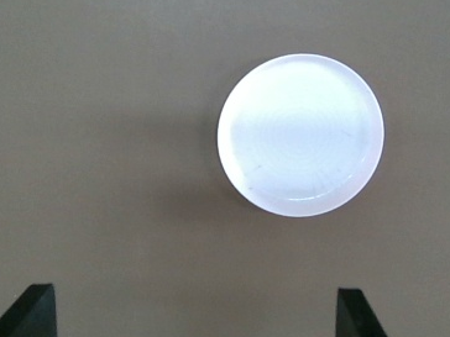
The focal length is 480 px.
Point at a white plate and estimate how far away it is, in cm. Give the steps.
Pixel: (301, 135)
Edge pixels: (218, 135), (382, 135)
Size in the image = 382 - 218 = 164 px
True size: about 18.5 cm
Distance = focal length * true size / size in the image = 480 * 18.5 / 164 = 54.1 cm
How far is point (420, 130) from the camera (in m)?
0.553
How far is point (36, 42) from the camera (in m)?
0.531
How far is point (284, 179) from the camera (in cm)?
55.7
